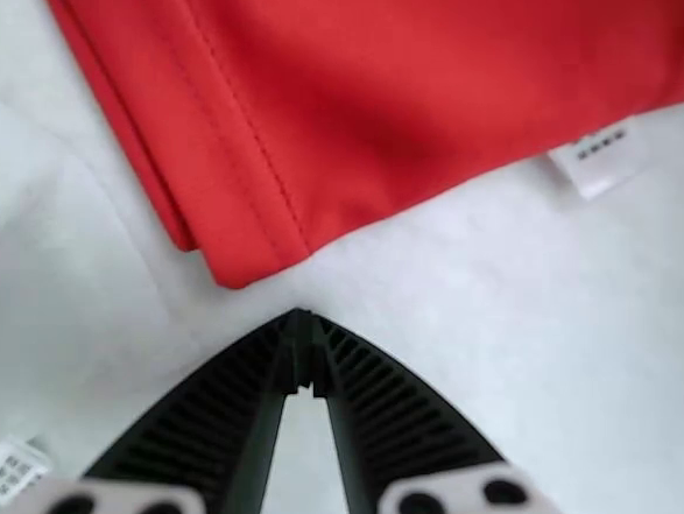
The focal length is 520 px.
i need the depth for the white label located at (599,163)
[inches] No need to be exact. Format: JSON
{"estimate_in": 4}
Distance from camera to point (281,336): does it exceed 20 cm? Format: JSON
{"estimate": false}
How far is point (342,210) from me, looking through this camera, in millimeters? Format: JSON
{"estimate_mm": 113}
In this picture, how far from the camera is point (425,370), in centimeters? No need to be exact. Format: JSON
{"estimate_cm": 13}
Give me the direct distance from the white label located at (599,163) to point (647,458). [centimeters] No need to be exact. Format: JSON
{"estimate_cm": 8}
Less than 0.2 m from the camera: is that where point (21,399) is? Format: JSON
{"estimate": true}
